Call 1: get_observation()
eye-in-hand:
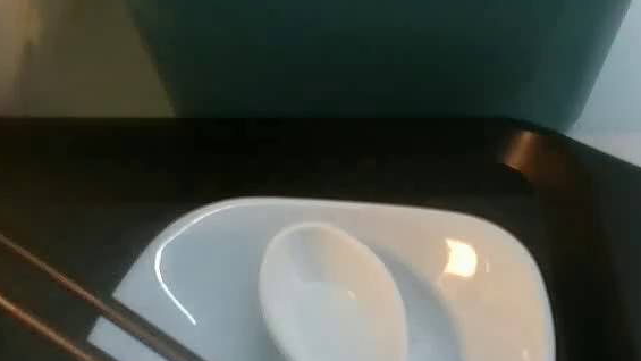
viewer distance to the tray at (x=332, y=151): 41.3 cm
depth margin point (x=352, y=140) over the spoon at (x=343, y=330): 12.5 cm
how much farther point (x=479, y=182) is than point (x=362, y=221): 7.7 cm
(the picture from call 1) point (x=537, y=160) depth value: 39.2 cm
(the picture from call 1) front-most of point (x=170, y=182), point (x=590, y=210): point (x=590, y=210)
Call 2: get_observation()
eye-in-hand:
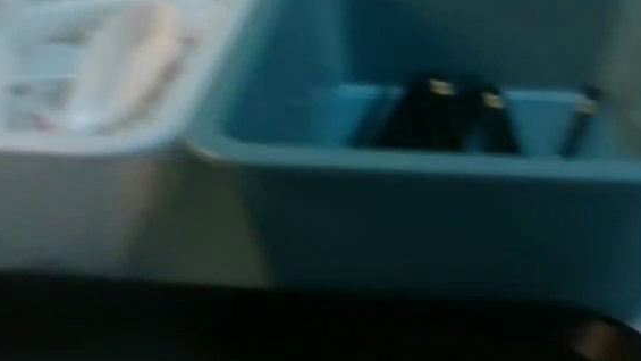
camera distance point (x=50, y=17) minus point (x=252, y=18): 8.7 cm
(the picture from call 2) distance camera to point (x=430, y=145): 57.0 cm
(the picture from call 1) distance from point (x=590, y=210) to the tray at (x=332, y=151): 11.1 cm
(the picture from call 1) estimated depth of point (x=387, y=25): 38.5 cm
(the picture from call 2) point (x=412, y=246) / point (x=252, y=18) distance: 15.9 cm
